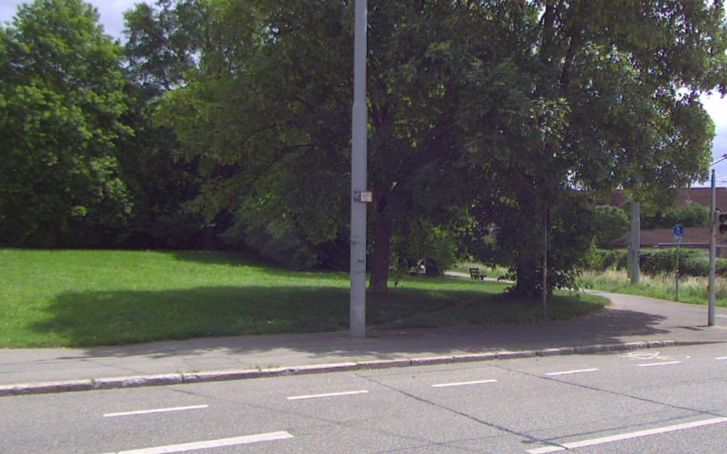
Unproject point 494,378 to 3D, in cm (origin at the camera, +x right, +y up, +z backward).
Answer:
(178, -198, -846)

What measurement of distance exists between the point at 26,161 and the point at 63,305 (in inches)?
886

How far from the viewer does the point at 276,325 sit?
12724mm

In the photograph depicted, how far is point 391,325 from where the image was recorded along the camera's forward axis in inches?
530

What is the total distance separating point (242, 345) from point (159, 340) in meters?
1.46

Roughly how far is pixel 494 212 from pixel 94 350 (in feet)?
30.9

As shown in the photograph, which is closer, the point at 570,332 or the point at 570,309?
the point at 570,332

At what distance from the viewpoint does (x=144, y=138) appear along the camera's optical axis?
41116 millimetres

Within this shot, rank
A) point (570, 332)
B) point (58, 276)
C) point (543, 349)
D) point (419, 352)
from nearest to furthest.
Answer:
1. point (419, 352)
2. point (543, 349)
3. point (570, 332)
4. point (58, 276)

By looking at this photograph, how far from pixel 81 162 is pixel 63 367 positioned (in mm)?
28924

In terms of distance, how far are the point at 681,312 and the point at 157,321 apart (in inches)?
564

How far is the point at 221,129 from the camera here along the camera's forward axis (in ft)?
48.4

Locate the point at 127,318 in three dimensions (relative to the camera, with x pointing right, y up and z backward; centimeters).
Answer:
(-478, -179, -1320)

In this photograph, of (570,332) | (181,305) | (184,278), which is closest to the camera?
(570,332)

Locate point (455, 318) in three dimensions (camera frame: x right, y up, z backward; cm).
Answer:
(217, -205, -1461)

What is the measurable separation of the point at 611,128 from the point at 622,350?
18.1 ft

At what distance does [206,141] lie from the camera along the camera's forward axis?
54.0 feet

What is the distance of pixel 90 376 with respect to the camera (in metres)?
7.92

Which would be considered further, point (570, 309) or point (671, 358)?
point (570, 309)

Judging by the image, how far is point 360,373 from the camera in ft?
28.4

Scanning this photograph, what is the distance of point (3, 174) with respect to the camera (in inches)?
1333

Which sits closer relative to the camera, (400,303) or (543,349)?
(543,349)

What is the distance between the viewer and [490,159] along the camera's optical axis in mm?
14011
